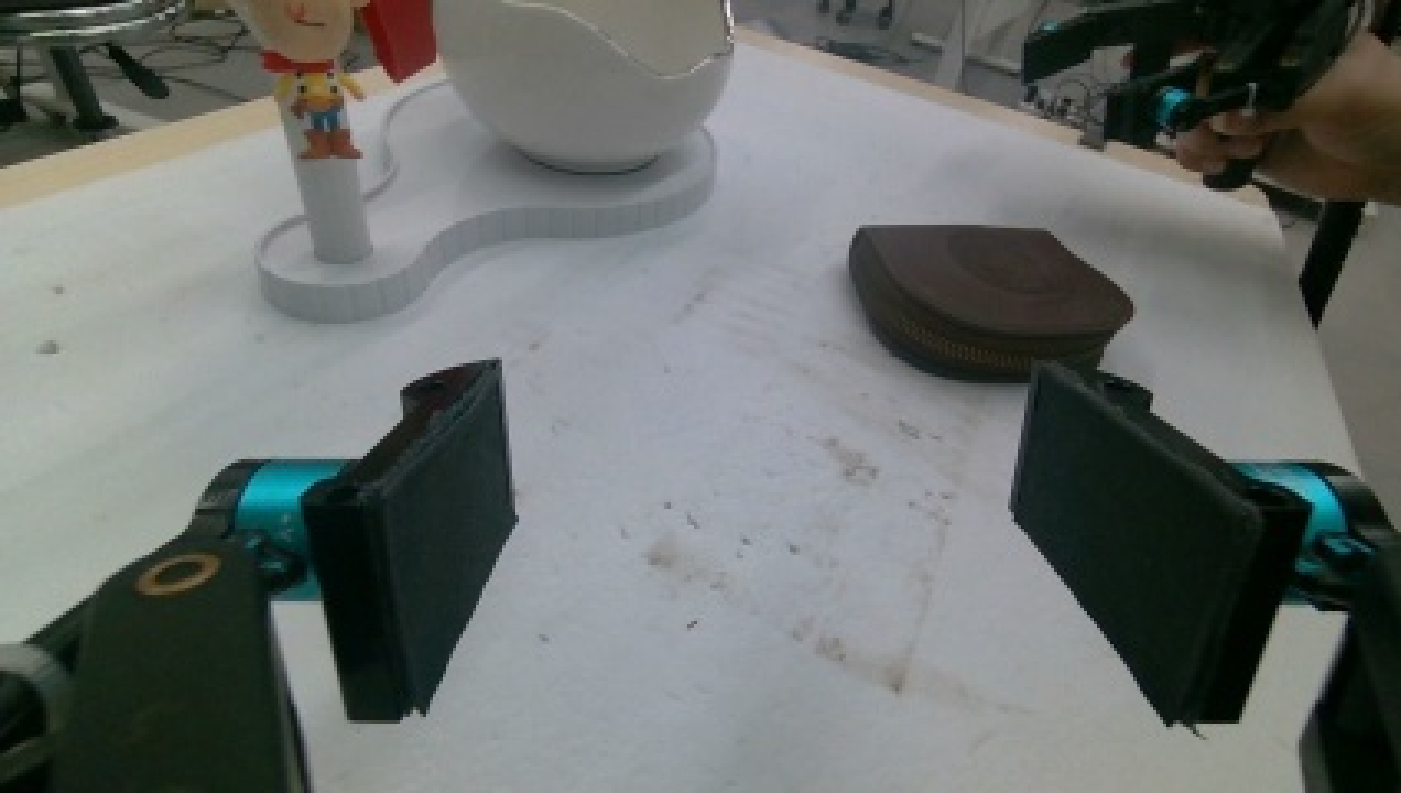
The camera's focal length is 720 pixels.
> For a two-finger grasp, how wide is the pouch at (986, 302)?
11 cm
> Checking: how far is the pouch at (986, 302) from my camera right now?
28 cm
